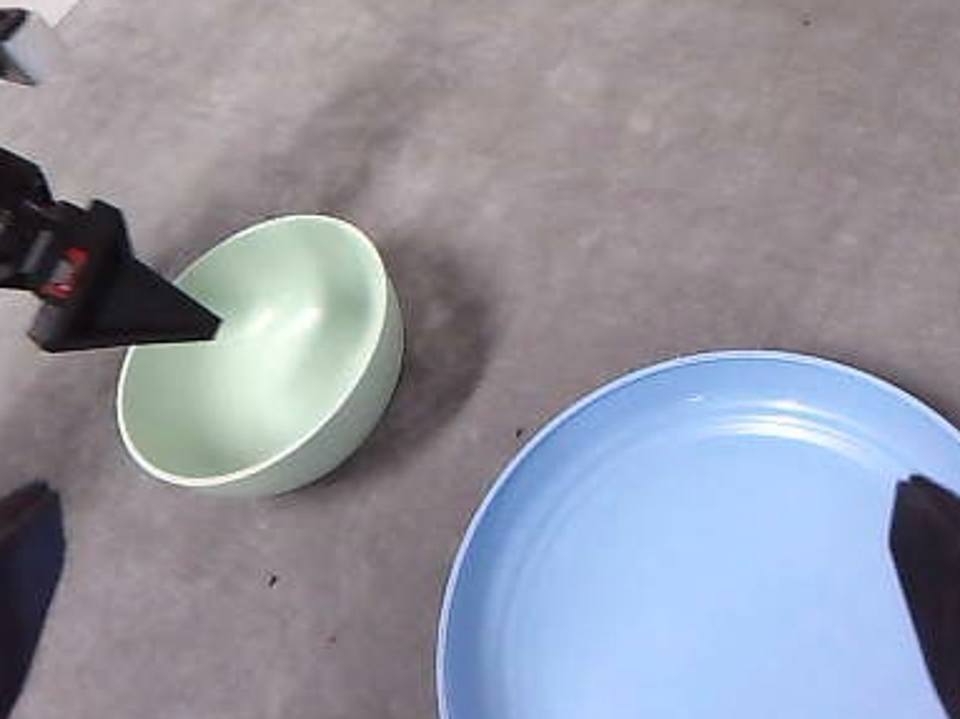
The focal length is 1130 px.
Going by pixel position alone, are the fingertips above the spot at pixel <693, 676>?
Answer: Yes.
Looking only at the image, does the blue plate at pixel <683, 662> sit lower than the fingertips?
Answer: Yes.
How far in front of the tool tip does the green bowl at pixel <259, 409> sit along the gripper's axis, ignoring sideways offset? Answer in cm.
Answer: Approx. 36.5 cm.
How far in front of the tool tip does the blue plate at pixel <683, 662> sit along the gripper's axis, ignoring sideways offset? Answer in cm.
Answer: Approx. 20.2 cm.
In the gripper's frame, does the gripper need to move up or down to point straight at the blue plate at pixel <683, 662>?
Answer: Down.
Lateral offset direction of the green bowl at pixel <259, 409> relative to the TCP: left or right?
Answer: Left.
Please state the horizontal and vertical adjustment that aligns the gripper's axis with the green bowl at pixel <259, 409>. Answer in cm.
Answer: Left by 10.3 cm; down by 19.4 cm.
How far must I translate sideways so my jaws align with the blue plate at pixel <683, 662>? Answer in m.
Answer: Right by 0.069 m.
